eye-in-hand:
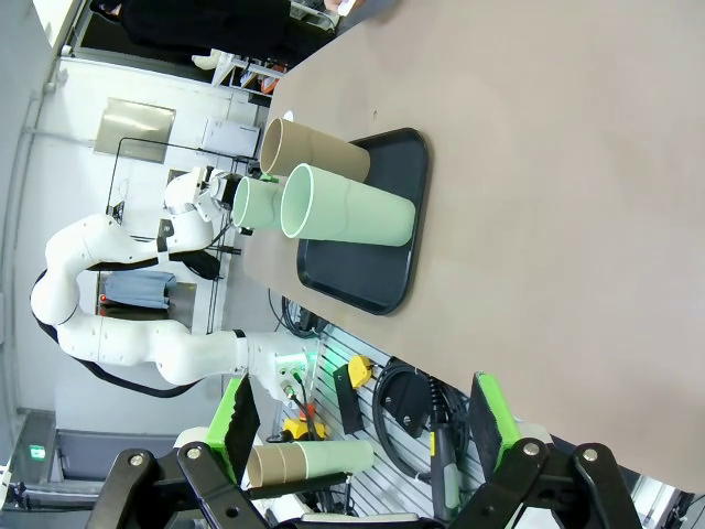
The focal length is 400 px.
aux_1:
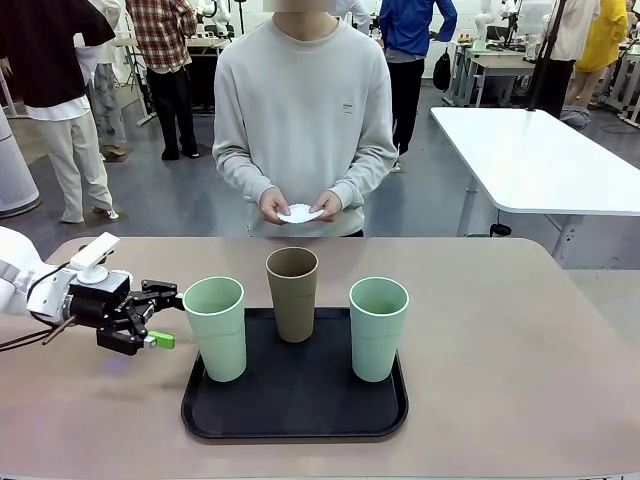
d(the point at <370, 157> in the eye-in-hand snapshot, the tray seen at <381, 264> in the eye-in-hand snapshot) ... 17.9 cm
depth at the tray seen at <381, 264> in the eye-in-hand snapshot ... 57.1 cm
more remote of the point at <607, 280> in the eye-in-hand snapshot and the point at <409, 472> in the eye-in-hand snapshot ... The point at <409, 472> in the eye-in-hand snapshot
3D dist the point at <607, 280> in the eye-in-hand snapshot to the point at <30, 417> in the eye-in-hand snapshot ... 527.6 cm
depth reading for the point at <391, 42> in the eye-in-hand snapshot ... 60.6 cm
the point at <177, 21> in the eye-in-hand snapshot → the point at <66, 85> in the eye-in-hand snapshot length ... 235.0 cm
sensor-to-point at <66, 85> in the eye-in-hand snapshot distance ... 296.8 cm
